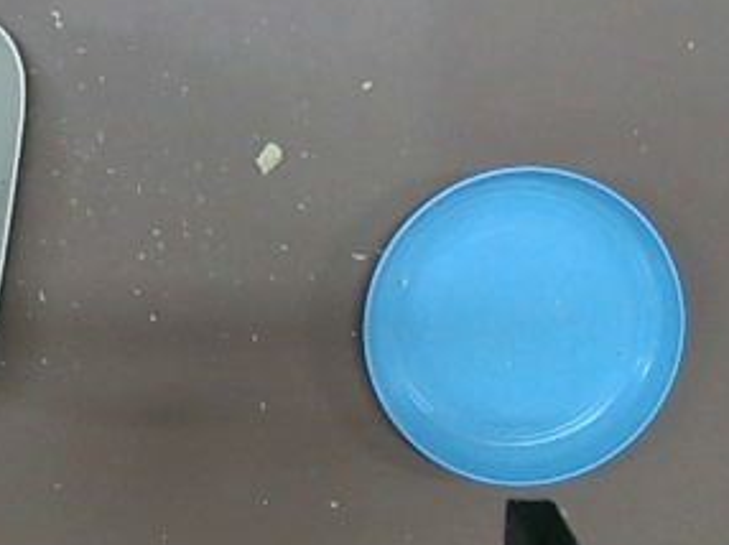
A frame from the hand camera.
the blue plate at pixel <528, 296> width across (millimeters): 197
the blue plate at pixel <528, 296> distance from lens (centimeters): 62
